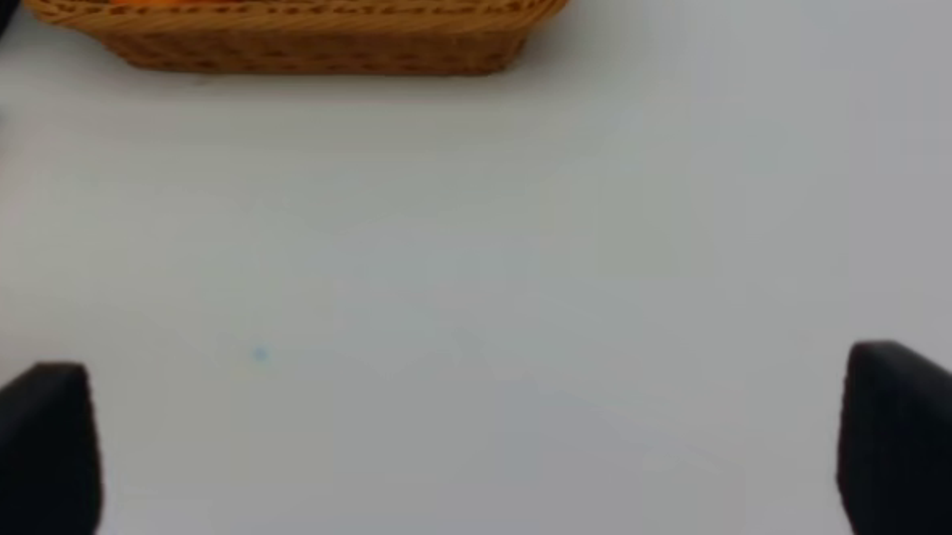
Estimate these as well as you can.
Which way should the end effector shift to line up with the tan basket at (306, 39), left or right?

The answer is left.

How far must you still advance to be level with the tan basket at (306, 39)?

I'd say 396 mm.

